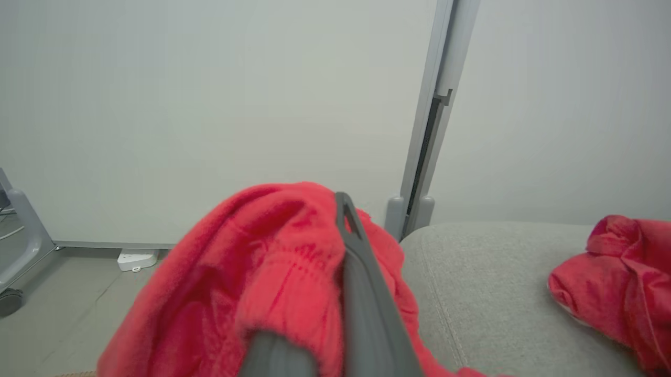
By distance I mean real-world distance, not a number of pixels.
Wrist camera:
Q: distance from the point at (379, 40) to the point at (439, 278)?
A: They're about 41.6 cm apart.
Q: Please compare the point at (439, 278) and the point at (96, 147) and say which is nearer to the camera.
A: The point at (439, 278), by the look of it.
Q: Which would the camera see as farther away: the point at (379, 40) or the point at (366, 129)?
A: The point at (366, 129) lies farther out.
Q: Depth comparison between the point at (515, 344) and the point at (336, 154): which is farther?
A: That's the point at (336, 154).
Q: Depth to the point at (426, 300), please.
A: The camera is 28.6 cm from the point at (426, 300).
